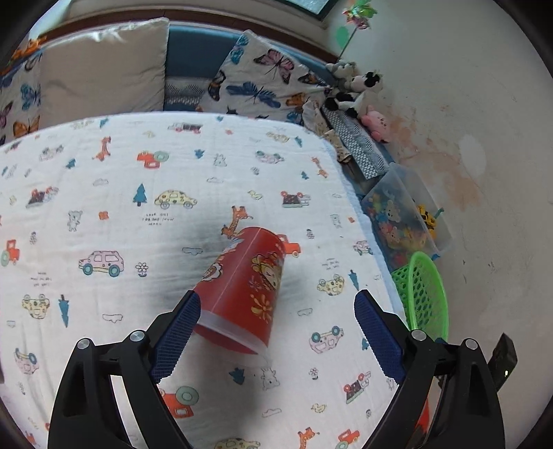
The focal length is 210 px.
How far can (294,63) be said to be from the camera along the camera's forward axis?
797mm

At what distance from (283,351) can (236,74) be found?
1.008m

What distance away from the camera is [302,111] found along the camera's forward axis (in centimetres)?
90.5

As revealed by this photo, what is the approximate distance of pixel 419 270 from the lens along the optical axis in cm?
46.6

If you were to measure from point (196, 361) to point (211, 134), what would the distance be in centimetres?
31.9

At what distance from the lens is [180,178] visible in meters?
0.249

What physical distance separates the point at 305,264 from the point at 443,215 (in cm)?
98.3

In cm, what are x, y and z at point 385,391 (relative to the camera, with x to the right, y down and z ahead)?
(17.0, 24.2, 23.1)

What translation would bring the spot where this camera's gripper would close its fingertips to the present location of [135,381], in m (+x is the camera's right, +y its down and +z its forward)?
(-0.045, 0.012, -0.086)

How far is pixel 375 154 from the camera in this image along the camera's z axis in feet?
3.026

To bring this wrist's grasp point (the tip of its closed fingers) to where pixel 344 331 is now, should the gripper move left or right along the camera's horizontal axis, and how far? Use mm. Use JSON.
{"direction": "right", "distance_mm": 90}

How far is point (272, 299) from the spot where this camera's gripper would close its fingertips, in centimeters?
3.9

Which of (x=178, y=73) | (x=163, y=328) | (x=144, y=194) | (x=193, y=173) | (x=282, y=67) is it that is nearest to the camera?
(x=163, y=328)

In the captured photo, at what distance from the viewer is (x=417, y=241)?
72.9 centimetres

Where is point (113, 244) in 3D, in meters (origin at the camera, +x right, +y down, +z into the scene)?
(-0.171, 0.010, 0.176)

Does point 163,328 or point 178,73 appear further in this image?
point 178,73

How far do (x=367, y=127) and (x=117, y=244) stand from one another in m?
1.220

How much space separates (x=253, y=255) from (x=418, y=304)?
22.00 inches

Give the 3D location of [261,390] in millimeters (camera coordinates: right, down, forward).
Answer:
(-15, 160, 176)

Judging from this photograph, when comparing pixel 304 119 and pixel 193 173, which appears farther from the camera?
pixel 304 119

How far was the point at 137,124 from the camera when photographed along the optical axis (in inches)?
9.95

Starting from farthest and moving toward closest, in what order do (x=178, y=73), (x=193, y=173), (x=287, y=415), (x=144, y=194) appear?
(x=178, y=73), (x=193, y=173), (x=144, y=194), (x=287, y=415)

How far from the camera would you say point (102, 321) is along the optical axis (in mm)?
139

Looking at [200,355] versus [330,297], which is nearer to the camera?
[200,355]

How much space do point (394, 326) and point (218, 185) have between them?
25.5 cm

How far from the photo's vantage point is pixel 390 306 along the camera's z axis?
310mm

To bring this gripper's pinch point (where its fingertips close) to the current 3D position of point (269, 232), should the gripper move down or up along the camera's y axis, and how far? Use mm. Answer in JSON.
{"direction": "up", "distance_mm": 38}
